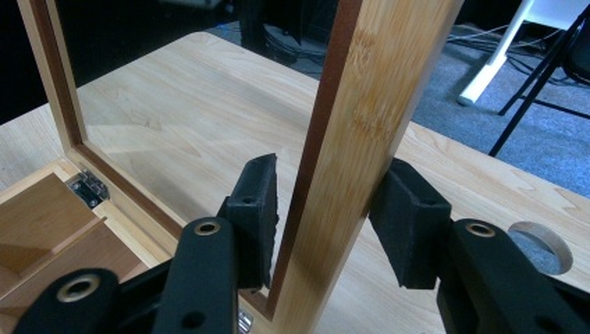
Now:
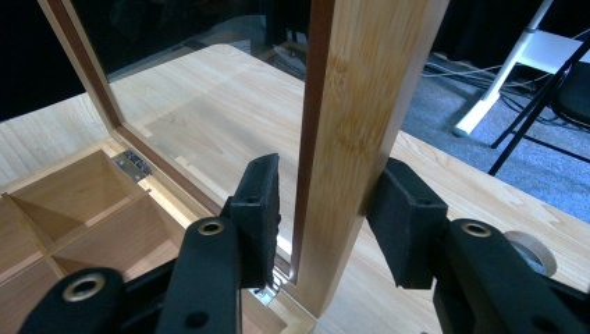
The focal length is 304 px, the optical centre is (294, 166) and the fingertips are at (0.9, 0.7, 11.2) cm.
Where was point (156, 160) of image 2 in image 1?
[118, 180]
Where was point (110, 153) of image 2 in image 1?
[63, 177]
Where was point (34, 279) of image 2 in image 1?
out of view
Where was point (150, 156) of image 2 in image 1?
[111, 176]
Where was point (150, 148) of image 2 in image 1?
[111, 166]
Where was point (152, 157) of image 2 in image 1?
[113, 177]
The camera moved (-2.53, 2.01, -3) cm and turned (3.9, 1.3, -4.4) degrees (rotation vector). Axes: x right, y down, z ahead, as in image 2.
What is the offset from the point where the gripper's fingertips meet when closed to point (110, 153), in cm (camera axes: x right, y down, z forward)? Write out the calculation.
Same point in image 1: (63, 177)
Lens distortion: small
Corrected for the turn = (63, 177) rotated by (-3.9, -1.3, 4.4) degrees = (50, 180)
Parallax in x = 50 − 110 = -60 px
Pixels from centre = 50 − 294 = -244 px
Depth = (focal length × move right − pixels from centre × move ahead) / parallax = (304 × (-2.53) − (-244) × (-3)) / (-60) = (-769.12 − 732) / (-60) = -1501.12 / (-60) = 25.0 cm
Right of the camera ≈ -15.3 cm
Down from the camera ≈ -1.1 cm
From the fingertips = (right, down, depth) − fingertips = (-15.3, -1.1, 25.0) − (0.9, 0.7, 11.2) = (-16.2, -1.8, 13.8) cm
Would closing now pinch that exact spot? no
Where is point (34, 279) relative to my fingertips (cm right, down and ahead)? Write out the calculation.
Same point in image 1: out of view, so can't triangulate
Depth ≈ 18.4 cm
Right of the camera ≈ -16.0 cm
Down from the camera ≈ 6.9 cm
From the fingertips = (right, down, depth) − fingertips = (-16.0, 6.9, 18.4) − (0.9, 0.7, 11.2) = (-16.9, 6.2, 7.2) cm
Would closing now pinch that exact spot? no
